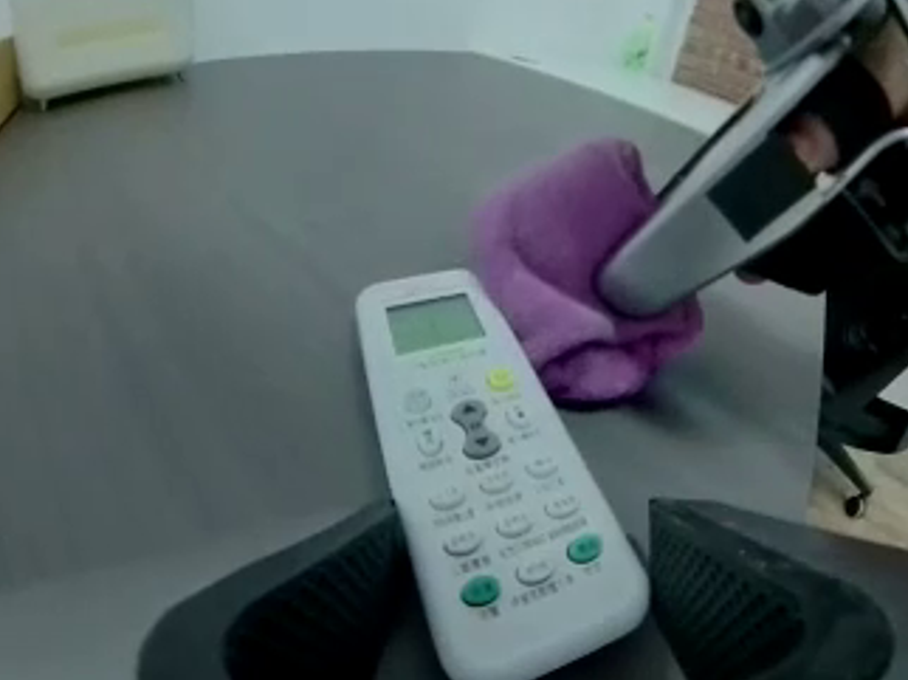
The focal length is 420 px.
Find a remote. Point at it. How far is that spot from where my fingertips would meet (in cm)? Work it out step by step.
Where the fingertips would meet: pixel (548, 496), depth ≈ 11.0 cm
Remote: pixel (528, 577), depth ≈ 7.7 cm
Forward = object depth - fingertip depth = 7.7 - 11.0 = -3.3 cm
Right of the fingertips ≈ -0.6 cm
Down from the fingertips ≈ 0.2 cm
Straight-line distance = √(forward² + right² + down²) = √((-3.3)² + (-0.6)² + 0.2²) = 3.4 cm
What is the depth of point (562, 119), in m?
0.502
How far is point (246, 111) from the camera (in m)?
0.337
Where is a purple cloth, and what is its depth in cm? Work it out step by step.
Pixel: (559, 218)
Edge pixels: (540, 168), (630, 396)
Apparent size = √((630 - 540)² + (396 - 168)²) = 245 px
Physical size ≈ 8.8 cm
Depth = focal length × physical size / apparent size = 420 × 8.8 / 245 = 15.1 cm
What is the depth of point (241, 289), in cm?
16.1
